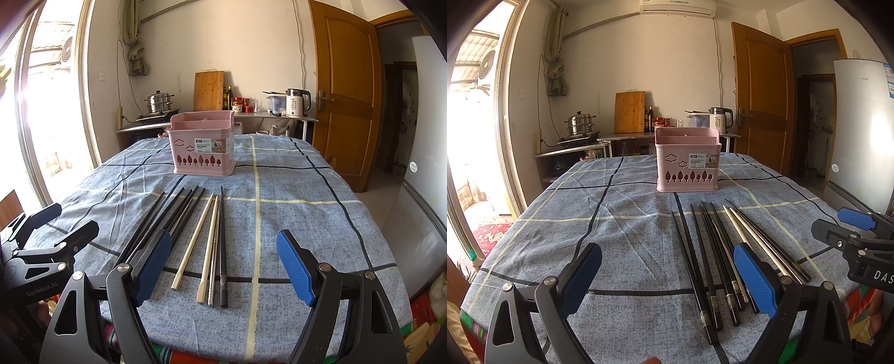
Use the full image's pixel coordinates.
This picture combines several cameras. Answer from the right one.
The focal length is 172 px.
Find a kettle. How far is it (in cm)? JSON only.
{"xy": [720, 118], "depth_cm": 129.0}
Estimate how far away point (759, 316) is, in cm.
12.5
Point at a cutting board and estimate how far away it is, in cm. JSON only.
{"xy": [629, 112], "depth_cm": 155.5}
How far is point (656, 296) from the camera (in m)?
0.161
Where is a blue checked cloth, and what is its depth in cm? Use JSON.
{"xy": [621, 223], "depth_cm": 28.1}
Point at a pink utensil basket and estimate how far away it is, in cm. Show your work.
Pixel: (686, 162)
Edge pixels: (656, 160), (719, 158)
Apparent span = sqrt((719 - 656)**2 + (160 - 158)**2) = 63 px
Actual span ~ 14.1 cm
Distance = focal length * actual span / apparent span = 172 * 14.1 / 63 = 38.5 cm
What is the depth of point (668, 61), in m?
1.402
